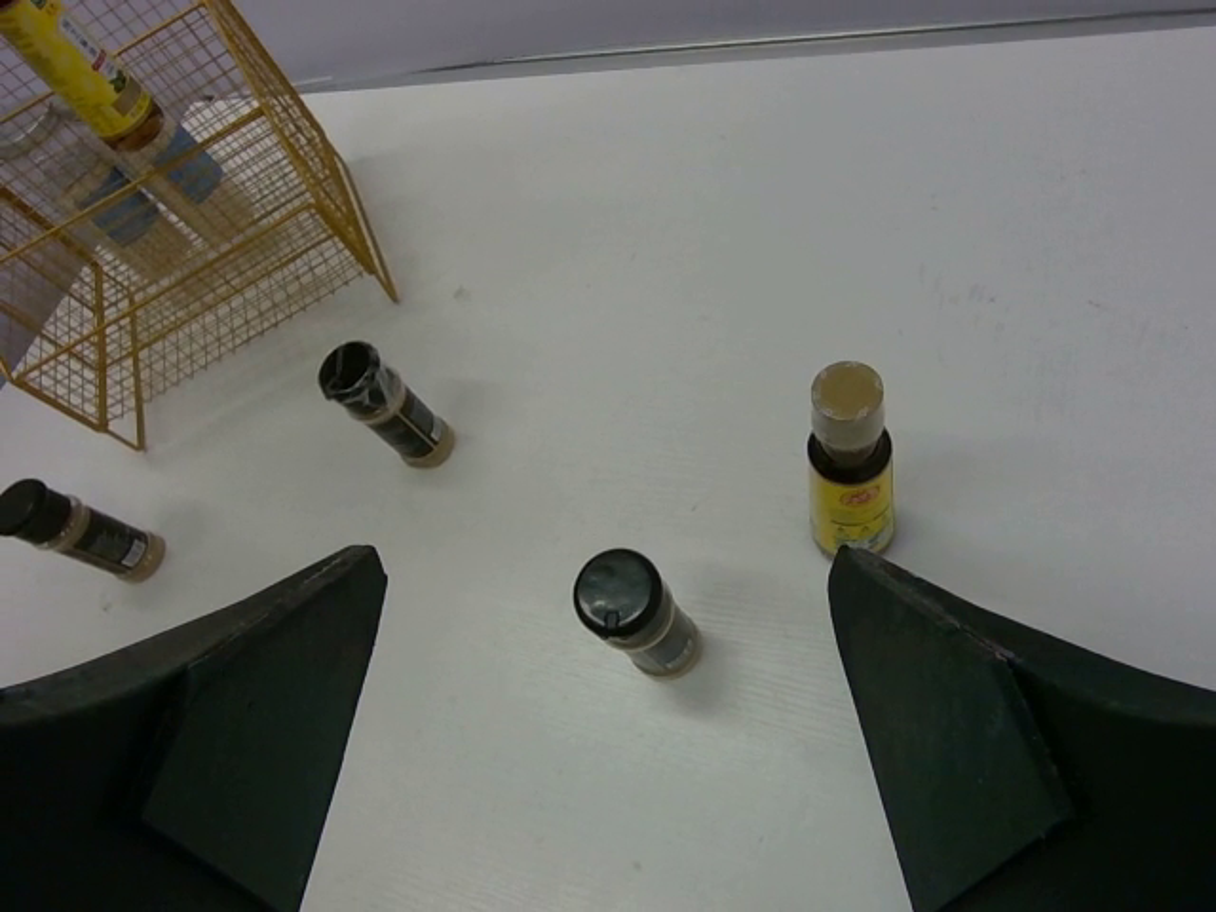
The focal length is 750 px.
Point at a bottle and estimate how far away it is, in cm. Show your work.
Position in the image: (44, 517)
Edges: (71, 556), (88, 508)
Apparent span = sqrt((88 - 71)**2 + (556 - 508)**2) = 51 px
Actual span ~ 3.4 cm
Depth = focal length * actual span / apparent span = 750 * 3.4 / 51 = 50.0 cm
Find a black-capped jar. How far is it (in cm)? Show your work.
Position in the image: (627, 607)
Edges: (610, 644), (666, 588)
Apparent span = sqrt((666 - 610)**2 + (644 - 588)**2) = 79 px
Actual span ~ 3.5 cm
Depth = focal length * actual span / apparent span = 750 * 3.5 / 79 = 33.2 cm
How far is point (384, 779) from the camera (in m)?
0.430
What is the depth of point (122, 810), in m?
0.071
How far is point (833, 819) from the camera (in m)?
0.356
